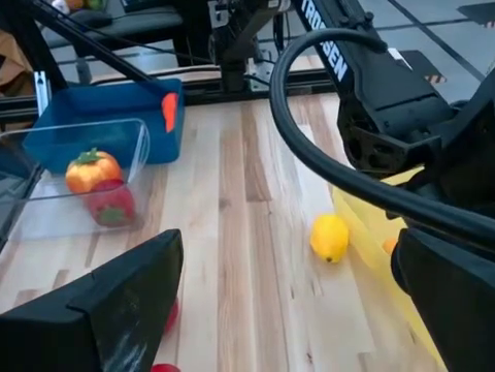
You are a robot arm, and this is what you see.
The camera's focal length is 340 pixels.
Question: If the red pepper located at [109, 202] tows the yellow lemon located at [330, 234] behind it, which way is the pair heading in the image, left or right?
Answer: left

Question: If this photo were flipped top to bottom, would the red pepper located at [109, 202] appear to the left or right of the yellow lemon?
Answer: left

